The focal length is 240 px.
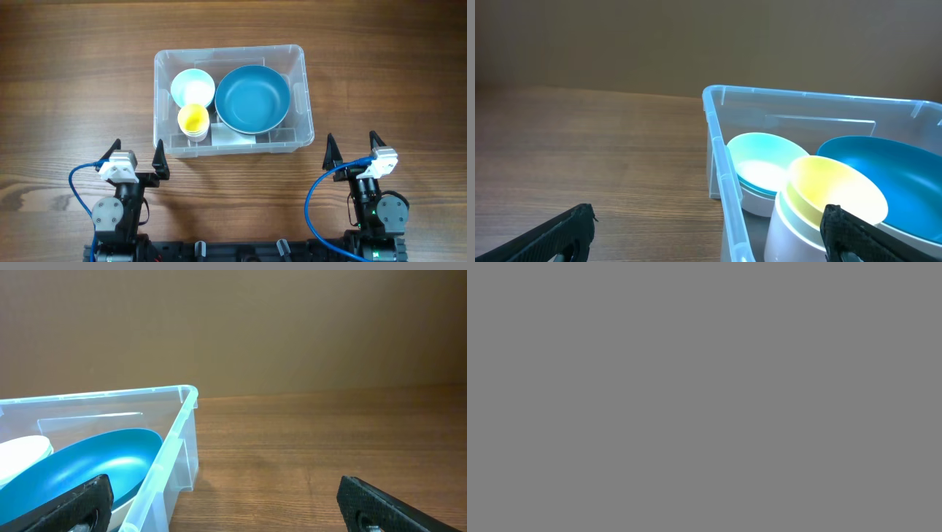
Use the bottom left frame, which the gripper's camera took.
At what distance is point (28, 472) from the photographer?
31.6cm

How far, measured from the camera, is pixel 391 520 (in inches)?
2.62

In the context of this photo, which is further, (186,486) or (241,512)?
(186,486)

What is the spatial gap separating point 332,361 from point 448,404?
24.9 centimetres

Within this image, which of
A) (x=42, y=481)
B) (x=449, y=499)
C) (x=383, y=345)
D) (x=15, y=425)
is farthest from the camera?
(x=383, y=345)

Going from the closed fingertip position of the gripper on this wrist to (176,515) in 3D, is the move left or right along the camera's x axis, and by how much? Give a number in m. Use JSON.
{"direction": "left", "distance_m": 0.072}

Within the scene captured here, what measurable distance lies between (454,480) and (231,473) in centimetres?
30.4

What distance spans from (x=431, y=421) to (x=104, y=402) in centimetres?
59.0

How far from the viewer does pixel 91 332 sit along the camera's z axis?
600mm

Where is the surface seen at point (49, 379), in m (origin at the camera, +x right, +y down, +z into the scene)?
(-0.523, -0.061, 0.673)

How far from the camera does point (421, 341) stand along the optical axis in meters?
0.544

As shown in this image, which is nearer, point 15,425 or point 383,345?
point 15,425

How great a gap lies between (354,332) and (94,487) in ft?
1.984

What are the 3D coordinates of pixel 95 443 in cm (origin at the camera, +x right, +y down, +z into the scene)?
(-21.8, 7.0, 37.6)

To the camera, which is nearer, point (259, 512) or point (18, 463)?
point (259, 512)

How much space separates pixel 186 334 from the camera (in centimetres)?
58.2

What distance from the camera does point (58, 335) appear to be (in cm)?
61.2

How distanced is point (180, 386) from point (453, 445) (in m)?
0.445

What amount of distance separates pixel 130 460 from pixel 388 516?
0.365 m

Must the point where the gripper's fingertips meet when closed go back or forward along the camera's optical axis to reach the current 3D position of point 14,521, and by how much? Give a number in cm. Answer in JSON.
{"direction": "back", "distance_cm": 3.7}

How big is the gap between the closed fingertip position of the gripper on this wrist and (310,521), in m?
0.240

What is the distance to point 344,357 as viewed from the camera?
576 millimetres

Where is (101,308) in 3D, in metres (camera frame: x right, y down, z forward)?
(-0.315, -0.224, 0.570)

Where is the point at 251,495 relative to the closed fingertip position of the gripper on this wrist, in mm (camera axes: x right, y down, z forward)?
(28, 99, 235)

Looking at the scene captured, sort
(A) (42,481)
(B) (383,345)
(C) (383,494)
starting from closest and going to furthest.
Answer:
(C) (383,494) → (A) (42,481) → (B) (383,345)

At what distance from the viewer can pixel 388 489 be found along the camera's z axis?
1.027 ft

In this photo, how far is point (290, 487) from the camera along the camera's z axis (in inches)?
13.23
